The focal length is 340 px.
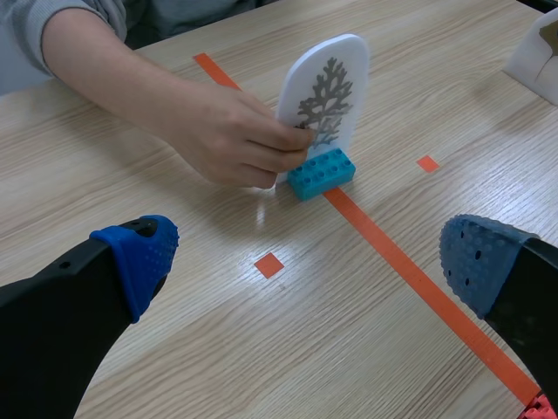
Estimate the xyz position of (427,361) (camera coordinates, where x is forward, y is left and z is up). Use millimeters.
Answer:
(273, -117, -117)

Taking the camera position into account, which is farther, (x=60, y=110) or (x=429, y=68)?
(x=429, y=68)

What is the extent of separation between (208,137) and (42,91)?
30.7cm

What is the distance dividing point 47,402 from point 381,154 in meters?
0.376

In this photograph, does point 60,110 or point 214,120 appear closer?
point 214,120

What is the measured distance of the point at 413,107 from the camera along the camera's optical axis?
1.426 ft

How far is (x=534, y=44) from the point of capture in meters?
0.436

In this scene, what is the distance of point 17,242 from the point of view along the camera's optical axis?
322 millimetres

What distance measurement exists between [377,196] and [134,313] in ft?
0.992

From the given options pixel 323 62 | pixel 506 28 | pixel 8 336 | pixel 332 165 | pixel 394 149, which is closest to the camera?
pixel 8 336

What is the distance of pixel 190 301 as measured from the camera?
0.968 feet

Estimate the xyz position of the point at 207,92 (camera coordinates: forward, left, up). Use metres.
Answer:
(0.291, 0.063, 0.106)

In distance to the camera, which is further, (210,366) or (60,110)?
(60,110)

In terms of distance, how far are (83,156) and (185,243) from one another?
6.66 inches

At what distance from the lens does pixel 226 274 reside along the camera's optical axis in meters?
0.309

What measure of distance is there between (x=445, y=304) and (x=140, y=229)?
28.3cm

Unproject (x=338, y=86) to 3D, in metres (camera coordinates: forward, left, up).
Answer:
(0.282, -0.047, 0.107)

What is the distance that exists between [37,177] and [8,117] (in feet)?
0.385

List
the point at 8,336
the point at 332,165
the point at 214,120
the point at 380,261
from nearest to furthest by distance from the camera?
1. the point at 8,336
2. the point at 214,120
3. the point at 380,261
4. the point at 332,165

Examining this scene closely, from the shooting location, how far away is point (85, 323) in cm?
7.8

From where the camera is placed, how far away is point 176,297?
29.6 cm

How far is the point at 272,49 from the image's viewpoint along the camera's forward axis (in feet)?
1.616

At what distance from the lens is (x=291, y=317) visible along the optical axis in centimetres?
29.0
